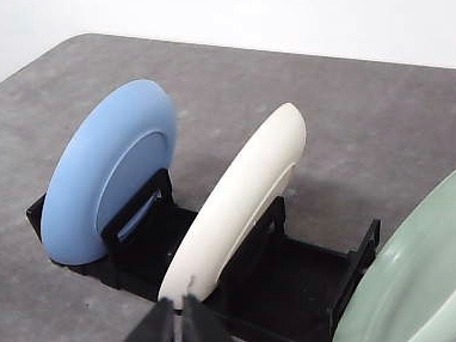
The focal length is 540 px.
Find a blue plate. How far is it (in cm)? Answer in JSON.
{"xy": [122, 144], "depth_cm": 46.7}
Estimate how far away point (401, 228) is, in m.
0.454
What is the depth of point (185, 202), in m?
0.634
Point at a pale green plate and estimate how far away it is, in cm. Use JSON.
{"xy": [454, 252], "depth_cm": 40.7}
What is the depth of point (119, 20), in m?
1.045
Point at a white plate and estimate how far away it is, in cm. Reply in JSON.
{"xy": [257, 175], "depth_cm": 37.3}
